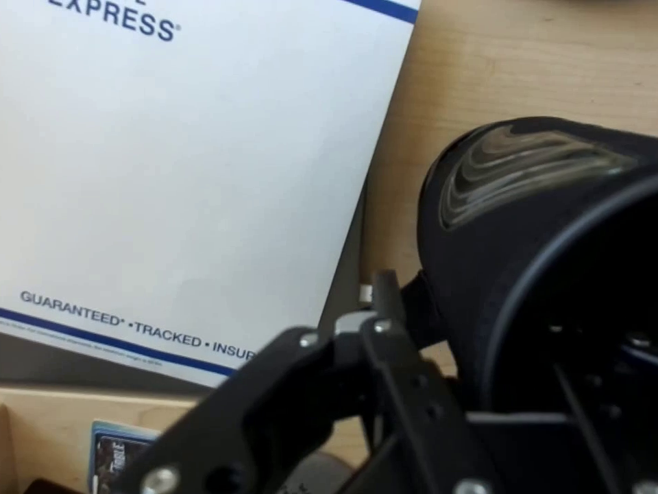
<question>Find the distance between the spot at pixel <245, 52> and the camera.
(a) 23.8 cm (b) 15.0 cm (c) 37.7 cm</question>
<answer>(a)</answer>
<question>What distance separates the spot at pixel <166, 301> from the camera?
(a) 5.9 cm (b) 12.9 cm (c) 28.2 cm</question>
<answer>(c)</answer>
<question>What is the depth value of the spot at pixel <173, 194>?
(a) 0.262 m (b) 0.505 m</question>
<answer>(a)</answer>
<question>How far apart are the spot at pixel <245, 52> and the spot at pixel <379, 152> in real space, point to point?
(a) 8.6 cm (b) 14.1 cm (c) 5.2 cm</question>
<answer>(a)</answer>
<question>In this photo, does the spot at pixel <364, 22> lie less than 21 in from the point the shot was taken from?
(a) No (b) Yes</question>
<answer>(b)</answer>
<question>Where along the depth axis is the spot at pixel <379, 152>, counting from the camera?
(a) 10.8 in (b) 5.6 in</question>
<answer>(a)</answer>
